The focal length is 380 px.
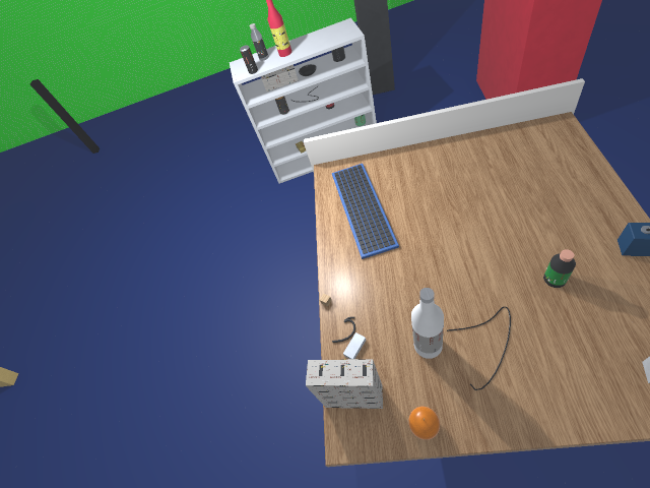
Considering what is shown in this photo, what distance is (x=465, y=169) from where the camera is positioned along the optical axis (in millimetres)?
1392

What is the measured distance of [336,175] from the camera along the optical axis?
150.2 cm

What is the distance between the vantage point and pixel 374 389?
0.842 m

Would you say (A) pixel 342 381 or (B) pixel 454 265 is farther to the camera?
(B) pixel 454 265

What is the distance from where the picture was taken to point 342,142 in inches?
59.42

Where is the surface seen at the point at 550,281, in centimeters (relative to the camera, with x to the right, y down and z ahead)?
(62.8, 10.3, 105.3)

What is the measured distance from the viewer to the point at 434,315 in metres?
0.863

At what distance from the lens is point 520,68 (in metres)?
2.037

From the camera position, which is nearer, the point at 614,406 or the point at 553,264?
the point at 614,406

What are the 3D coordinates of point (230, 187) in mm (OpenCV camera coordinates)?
(-688, -409, 2748)

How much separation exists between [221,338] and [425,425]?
1.406 meters

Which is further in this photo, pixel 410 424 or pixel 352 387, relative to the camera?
pixel 410 424

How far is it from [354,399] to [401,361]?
7.57 inches

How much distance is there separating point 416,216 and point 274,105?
1.461 meters

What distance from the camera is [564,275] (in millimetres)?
1007

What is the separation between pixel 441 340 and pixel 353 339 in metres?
0.250

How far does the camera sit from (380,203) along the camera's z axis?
1.371 m
